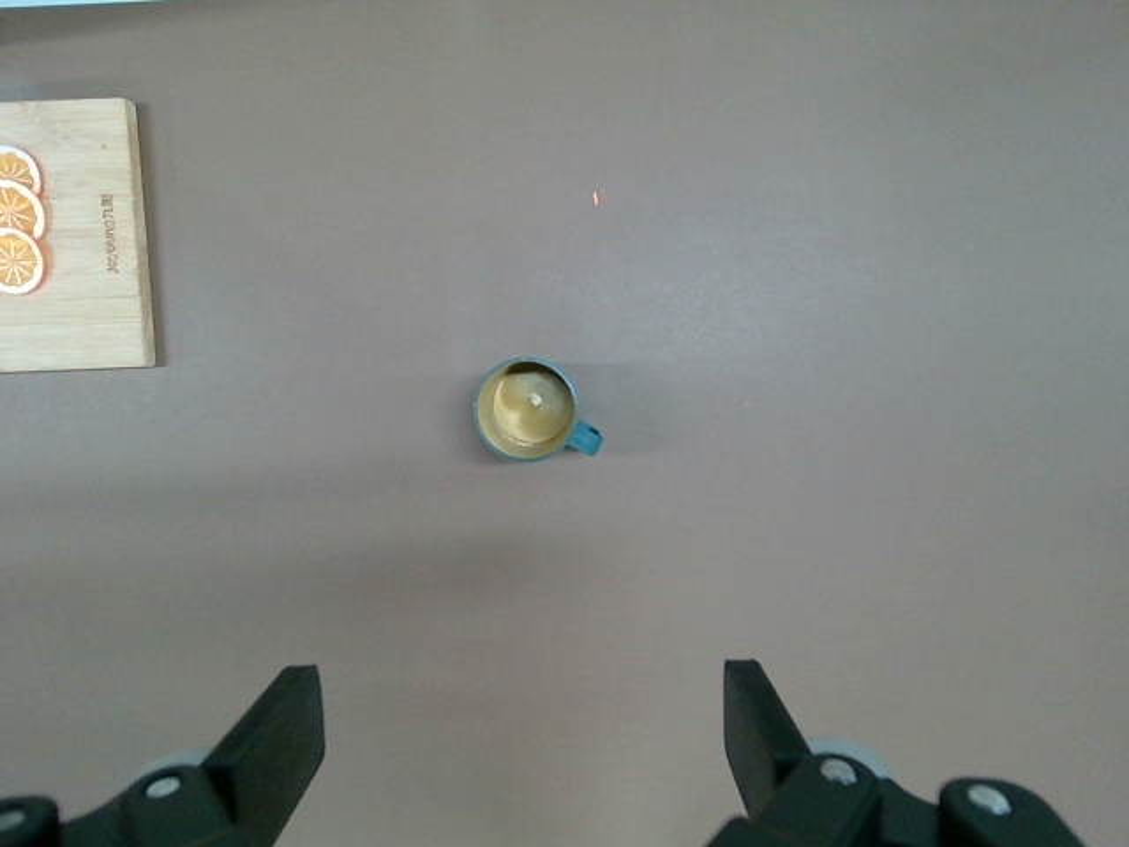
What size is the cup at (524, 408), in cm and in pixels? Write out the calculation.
Actual size ≈ 9.0 cm
Edges: (474, 414), (578, 403)
Size in pixels = √((578 - 474)² + (414 - 403)²) = 105 px
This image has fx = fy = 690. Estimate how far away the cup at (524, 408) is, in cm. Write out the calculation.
Depth = focal length · actual size / size in pixels = 690 · 9.0 / 105 = 59.1 cm
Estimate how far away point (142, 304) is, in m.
0.622
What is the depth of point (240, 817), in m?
0.116
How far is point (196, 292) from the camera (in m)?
0.634
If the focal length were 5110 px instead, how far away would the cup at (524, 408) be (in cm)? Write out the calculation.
Depth = focal length · actual size / size in pixels = 5110 · 9.0 / 105 = 438.0 cm
